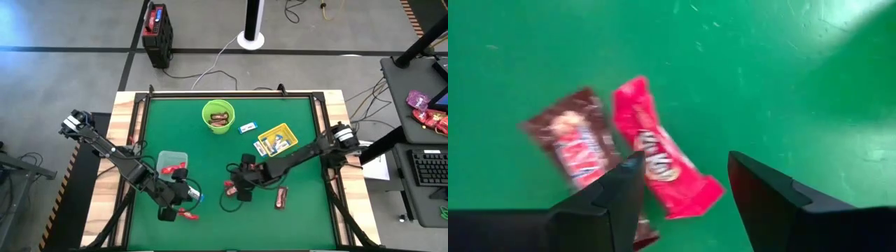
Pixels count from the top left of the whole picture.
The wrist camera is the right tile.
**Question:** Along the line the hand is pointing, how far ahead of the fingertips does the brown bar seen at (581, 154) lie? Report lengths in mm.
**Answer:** ~13mm

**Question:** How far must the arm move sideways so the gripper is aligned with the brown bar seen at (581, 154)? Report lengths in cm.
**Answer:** 5.9cm left

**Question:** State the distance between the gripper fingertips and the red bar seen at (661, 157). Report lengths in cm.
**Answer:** ~2.4cm

